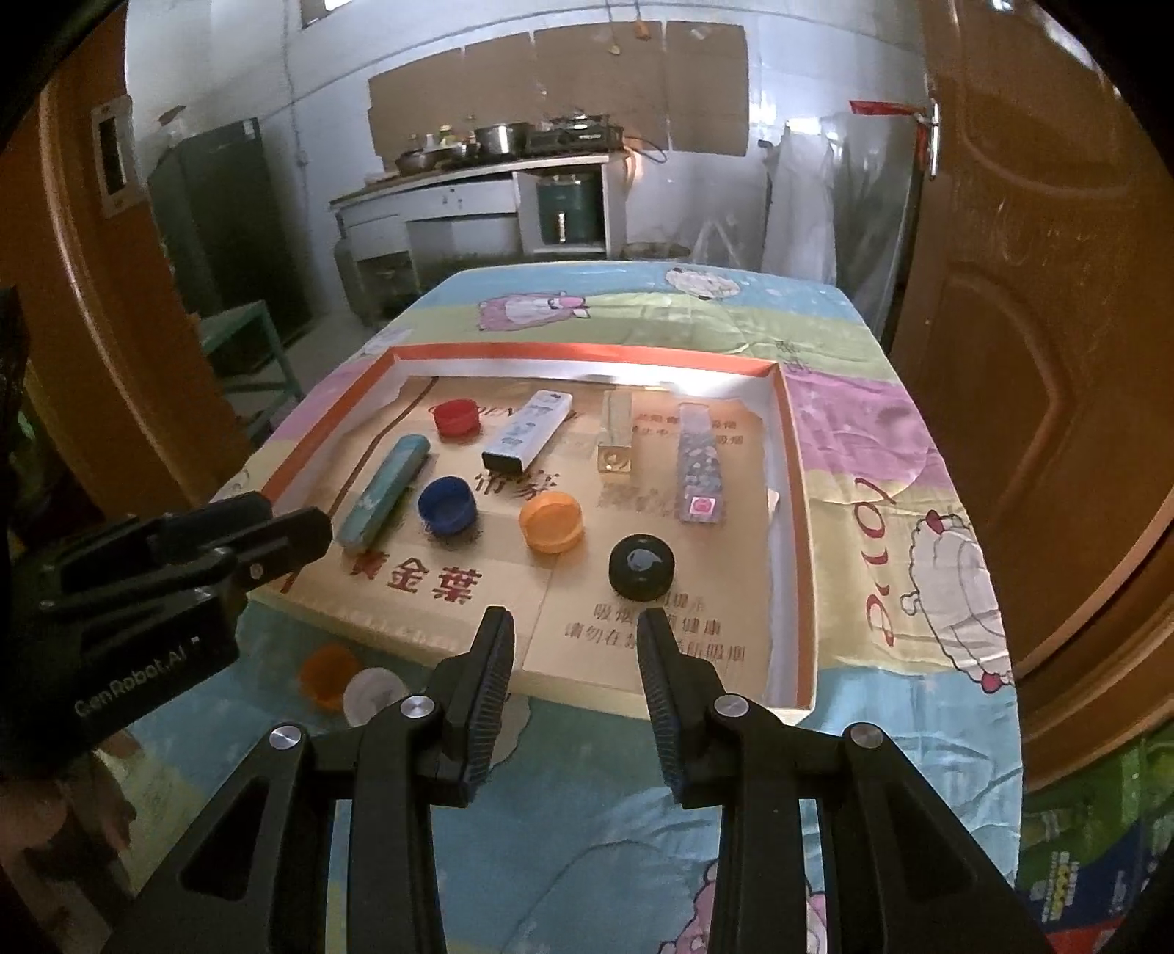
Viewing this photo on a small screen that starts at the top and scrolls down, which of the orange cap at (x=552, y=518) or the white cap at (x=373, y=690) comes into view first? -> the orange cap
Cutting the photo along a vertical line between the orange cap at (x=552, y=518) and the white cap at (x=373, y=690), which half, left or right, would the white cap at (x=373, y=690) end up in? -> left
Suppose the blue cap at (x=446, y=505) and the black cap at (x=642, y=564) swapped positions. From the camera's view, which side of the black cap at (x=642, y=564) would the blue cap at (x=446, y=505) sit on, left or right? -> right
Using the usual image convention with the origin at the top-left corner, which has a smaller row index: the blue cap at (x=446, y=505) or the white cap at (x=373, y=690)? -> the blue cap
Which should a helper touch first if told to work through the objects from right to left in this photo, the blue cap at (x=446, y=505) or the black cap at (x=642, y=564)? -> the black cap
